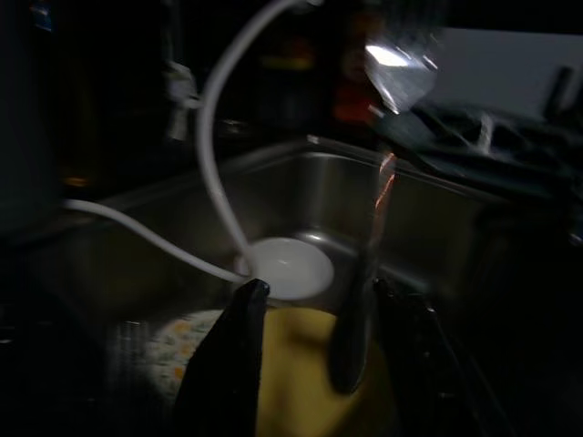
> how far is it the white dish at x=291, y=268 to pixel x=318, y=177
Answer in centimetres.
It's about 17.1 centimetres.
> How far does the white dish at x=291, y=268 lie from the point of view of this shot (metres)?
About 0.593 metres from the camera.
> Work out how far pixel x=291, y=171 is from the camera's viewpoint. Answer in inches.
About 24.5 inches from the camera.
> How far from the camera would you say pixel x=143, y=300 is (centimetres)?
Its depth is about 46.1 centimetres.
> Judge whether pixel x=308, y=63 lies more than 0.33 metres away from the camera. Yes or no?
Yes
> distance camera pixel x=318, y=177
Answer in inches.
Around 25.7 inches.
